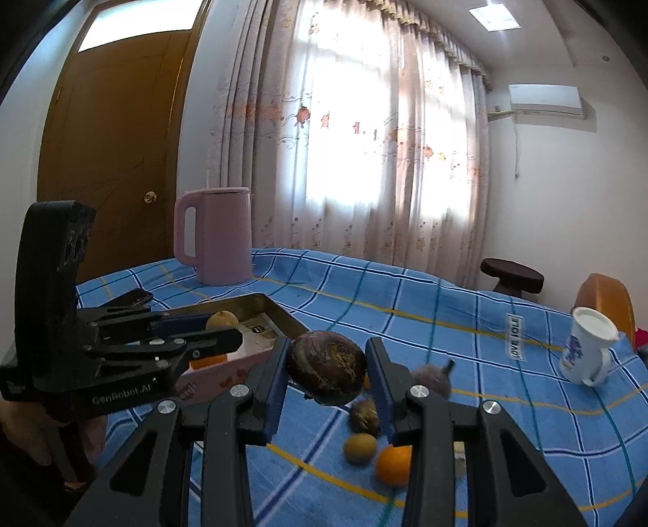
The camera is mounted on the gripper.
How far into the scene is the spot at pixel (x=370, y=89), counting from the camera (metres)? Answer in JSON. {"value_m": 1.15}
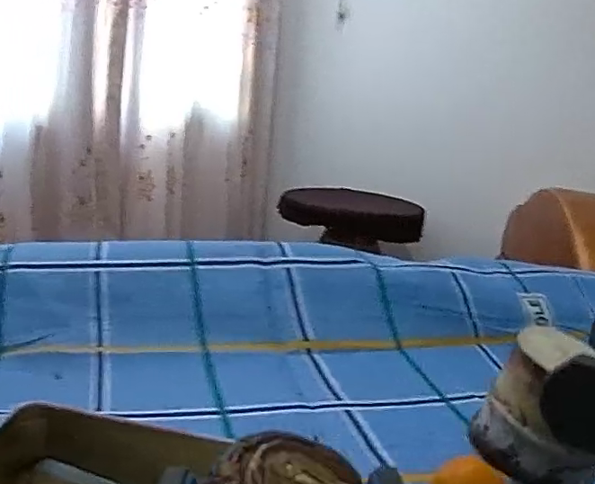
How far into the scene is the spot at pixel (x=217, y=103), counting from the camera (metres)? Answer in JSON. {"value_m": 2.16}
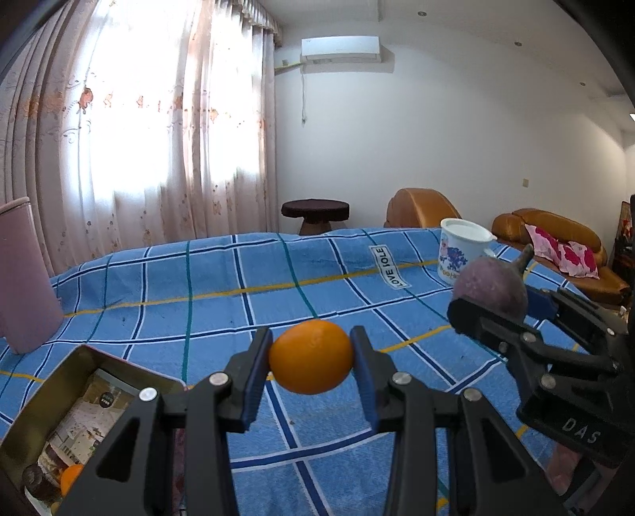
How far into the scene is the spot at pixel (x=332, y=362), counting from the camera (metres)? Answer in JSON. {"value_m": 0.10}
